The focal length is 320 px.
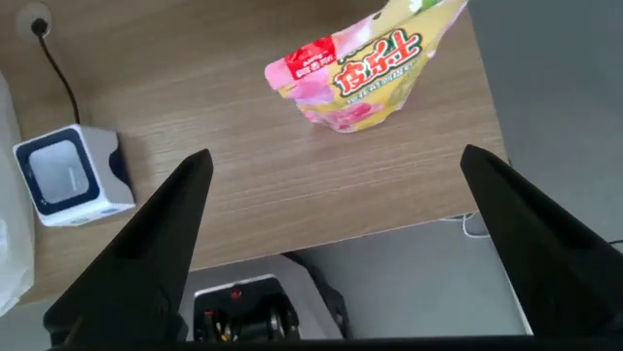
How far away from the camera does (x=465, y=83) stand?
0.412 m

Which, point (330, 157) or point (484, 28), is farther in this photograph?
point (484, 28)

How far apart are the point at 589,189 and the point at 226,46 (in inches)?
49.20

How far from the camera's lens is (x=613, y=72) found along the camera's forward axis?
1072 mm

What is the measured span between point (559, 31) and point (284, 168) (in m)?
1.234

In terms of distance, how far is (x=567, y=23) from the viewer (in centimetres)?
109.6

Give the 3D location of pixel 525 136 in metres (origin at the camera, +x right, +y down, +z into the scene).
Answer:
(0.749, -0.132, 1.089)

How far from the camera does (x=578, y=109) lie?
107.8 centimetres

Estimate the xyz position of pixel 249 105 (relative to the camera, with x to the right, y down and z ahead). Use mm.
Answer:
(-81, -94, 431)

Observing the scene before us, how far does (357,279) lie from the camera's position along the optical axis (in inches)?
44.98

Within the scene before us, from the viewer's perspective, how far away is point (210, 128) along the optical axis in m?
0.434

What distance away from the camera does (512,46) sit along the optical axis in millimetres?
1108

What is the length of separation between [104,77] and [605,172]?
1432mm

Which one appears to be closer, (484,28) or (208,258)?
(208,258)

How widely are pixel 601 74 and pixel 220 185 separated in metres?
1.346

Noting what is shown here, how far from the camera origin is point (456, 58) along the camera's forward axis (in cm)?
41.4

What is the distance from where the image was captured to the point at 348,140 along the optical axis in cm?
41.9

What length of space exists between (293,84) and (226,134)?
223mm

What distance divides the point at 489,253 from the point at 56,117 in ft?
4.062

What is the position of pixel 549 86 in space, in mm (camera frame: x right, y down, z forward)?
(837, -309, 1090)

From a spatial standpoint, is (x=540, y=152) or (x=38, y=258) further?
(x=540, y=152)
